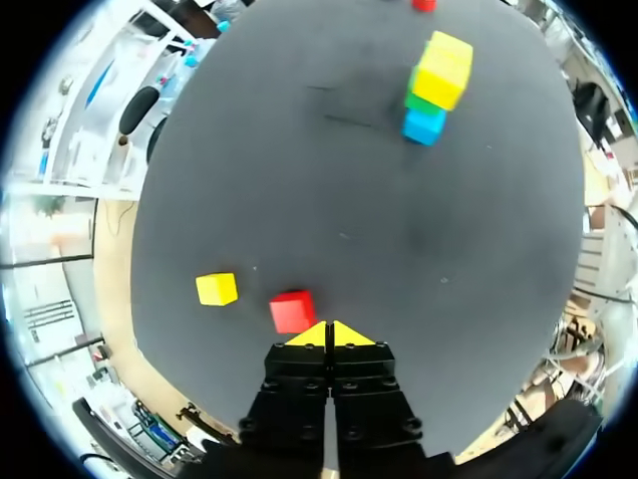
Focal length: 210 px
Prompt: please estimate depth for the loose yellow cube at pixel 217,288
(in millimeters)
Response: 191 mm

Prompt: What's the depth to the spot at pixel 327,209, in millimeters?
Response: 194 mm

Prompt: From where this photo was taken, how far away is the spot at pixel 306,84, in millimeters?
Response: 195 mm

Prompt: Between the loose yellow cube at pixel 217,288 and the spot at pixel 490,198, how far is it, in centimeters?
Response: 29 cm

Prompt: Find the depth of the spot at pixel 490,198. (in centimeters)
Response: 16 cm

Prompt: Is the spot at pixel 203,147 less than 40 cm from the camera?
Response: Yes

